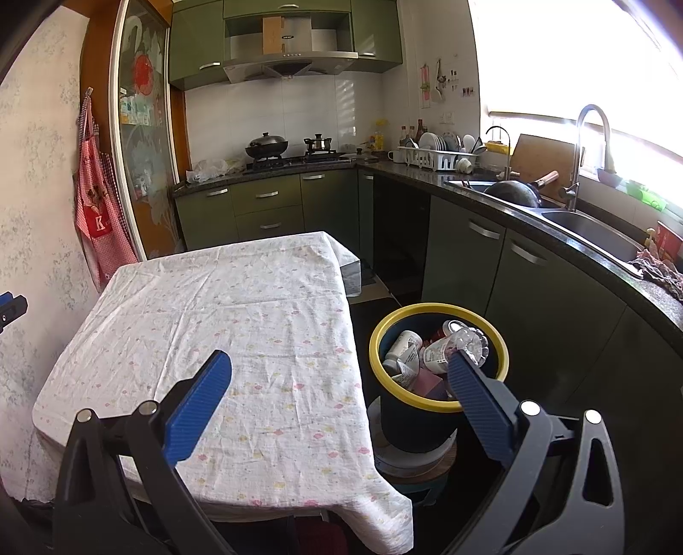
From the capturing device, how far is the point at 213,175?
1689 mm

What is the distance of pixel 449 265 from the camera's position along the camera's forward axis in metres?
0.931

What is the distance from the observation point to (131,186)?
3.091 ft

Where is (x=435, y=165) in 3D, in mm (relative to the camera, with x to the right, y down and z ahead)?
(509, -604, 1230)

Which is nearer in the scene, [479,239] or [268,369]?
[268,369]

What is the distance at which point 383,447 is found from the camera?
472 millimetres

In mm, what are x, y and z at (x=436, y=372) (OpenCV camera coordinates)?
(152, 142, 371)

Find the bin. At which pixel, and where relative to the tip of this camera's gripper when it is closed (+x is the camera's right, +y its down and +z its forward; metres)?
(439, 371), offset (0.153, 0.102, 0.234)

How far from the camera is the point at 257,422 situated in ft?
0.812

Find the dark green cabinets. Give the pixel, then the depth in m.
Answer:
(503,277), 0.656 m

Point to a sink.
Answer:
(597, 230)

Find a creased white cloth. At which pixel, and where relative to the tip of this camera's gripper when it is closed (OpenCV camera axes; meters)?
(239,324), offset (-0.160, 0.034, 0.266)

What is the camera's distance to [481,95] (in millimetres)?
1048

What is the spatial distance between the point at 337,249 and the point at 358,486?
0.569m

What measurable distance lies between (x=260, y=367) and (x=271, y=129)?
2.081 metres

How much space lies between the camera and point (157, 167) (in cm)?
122.5

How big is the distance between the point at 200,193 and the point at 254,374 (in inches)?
62.58

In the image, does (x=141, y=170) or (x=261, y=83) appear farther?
(x=261, y=83)

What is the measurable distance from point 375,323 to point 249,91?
200.1 centimetres

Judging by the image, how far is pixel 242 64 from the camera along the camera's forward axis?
3.943 ft

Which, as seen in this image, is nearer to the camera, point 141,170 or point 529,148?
point 529,148
